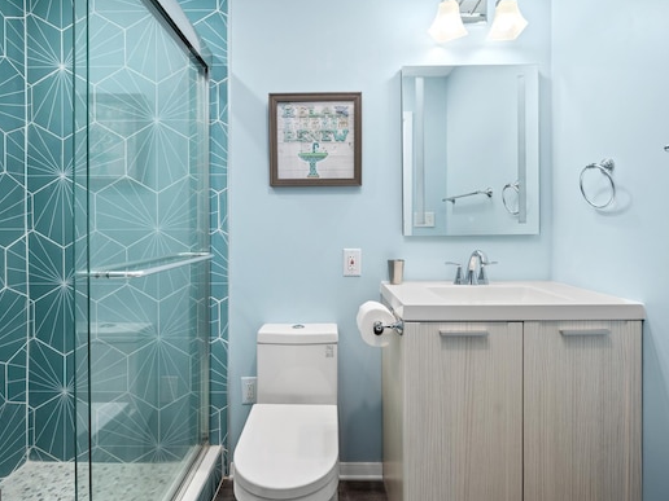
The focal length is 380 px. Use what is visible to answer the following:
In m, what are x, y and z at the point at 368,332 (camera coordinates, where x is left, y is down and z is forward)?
(-0.12, 0.30, 1.42)

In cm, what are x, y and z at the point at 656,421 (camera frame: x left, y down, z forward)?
(-98, 52, 121)

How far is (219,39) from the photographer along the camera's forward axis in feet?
5.74

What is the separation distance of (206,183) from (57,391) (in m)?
1.18

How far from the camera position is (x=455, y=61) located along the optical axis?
5.88 feet

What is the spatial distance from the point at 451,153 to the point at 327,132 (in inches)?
23.0

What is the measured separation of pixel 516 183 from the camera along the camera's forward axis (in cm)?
180

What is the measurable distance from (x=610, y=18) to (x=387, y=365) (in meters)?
1.57

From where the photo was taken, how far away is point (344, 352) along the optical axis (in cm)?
183

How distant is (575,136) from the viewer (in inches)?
64.7

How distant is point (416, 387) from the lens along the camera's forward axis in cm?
123

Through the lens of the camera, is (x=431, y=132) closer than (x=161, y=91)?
No

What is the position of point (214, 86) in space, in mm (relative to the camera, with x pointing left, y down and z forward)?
(559, -767, 1763)

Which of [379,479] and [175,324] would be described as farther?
[379,479]

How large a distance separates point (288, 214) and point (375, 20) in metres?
0.99

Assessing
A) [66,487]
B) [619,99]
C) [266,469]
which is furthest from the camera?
[66,487]

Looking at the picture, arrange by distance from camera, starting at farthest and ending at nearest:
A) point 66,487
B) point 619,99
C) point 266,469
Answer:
point 66,487, point 619,99, point 266,469

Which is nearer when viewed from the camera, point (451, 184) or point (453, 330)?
point (453, 330)

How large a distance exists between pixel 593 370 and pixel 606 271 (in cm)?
43

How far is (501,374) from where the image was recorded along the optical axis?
124cm

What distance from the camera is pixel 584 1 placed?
61.4 inches

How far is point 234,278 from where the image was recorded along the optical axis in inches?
71.3

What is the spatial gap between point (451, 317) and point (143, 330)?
37.5 inches
